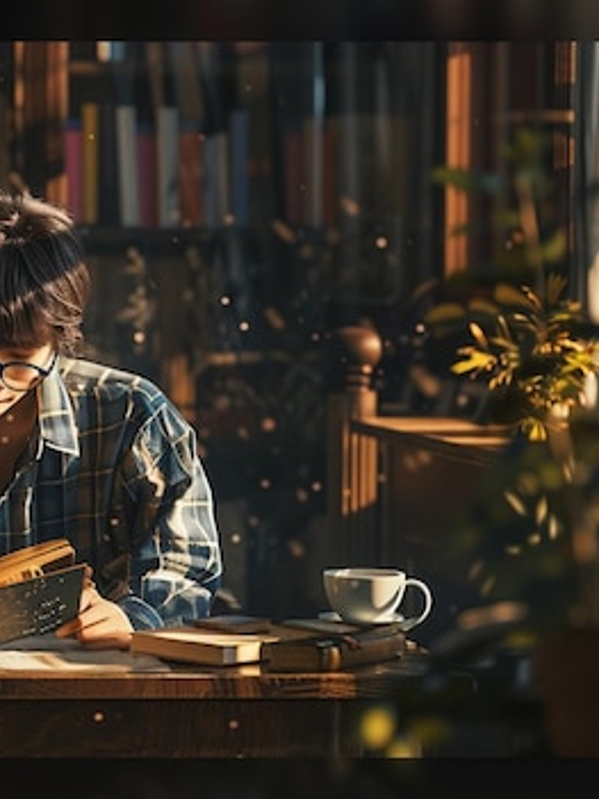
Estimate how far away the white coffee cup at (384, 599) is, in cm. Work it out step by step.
Edges: (323, 588), (433, 603)
True span ≈ 12.1 cm
Span in the image = √((433 − 323)² + (603 − 588)²) = 111 px
Focal length ≈ 2020 px
Depth = focal length × true span ÷ span in the image = 2020 × 12.1 ÷ 111 = 220.2 cm
